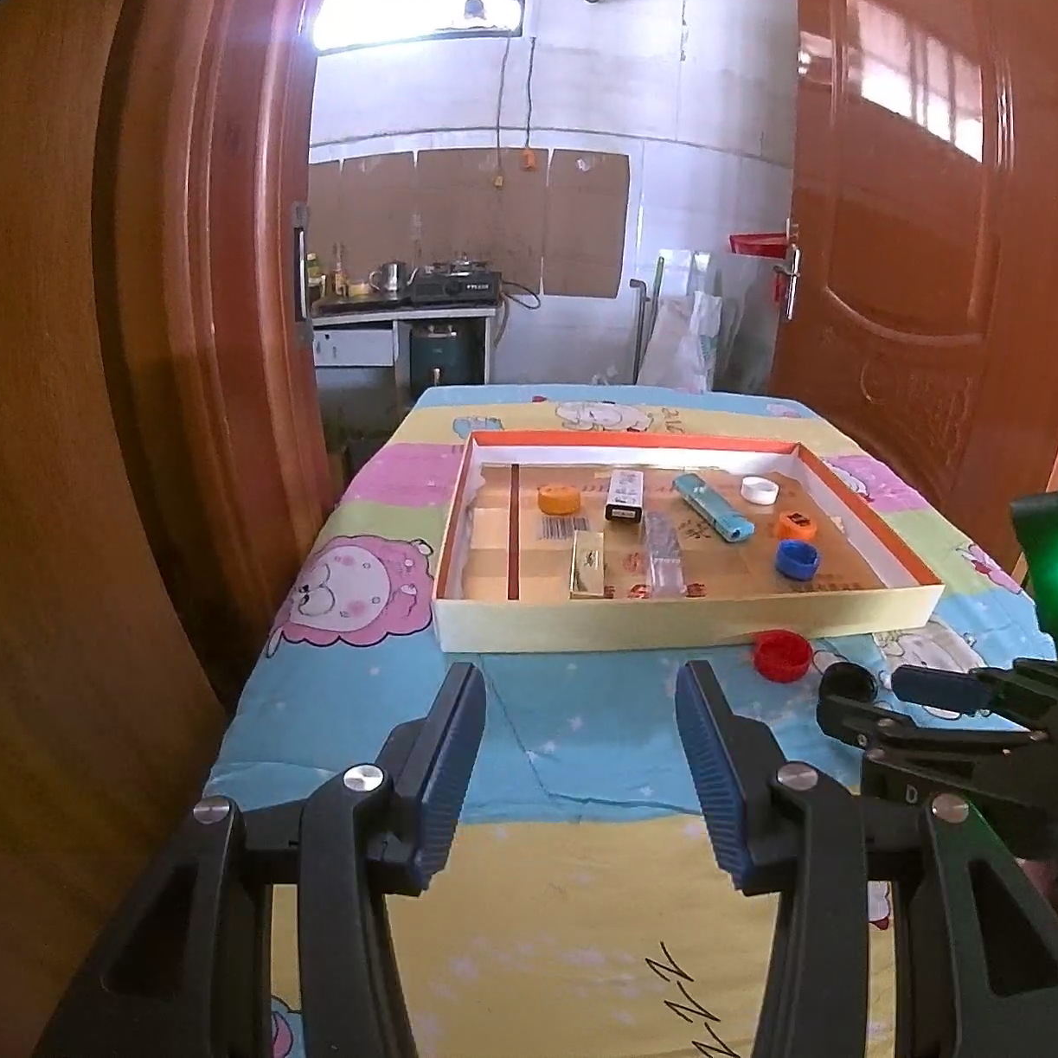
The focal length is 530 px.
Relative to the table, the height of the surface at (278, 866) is 4 inches.
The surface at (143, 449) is 4 inches above the table.
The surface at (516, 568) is 0 inches above the table.
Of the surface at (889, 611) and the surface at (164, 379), the surface at (889, 611) is lower.
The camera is 7 inches above the table.
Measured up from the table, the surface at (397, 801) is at 4 inches.
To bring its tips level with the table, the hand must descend 3 inches.
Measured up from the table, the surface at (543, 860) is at 0 inches.
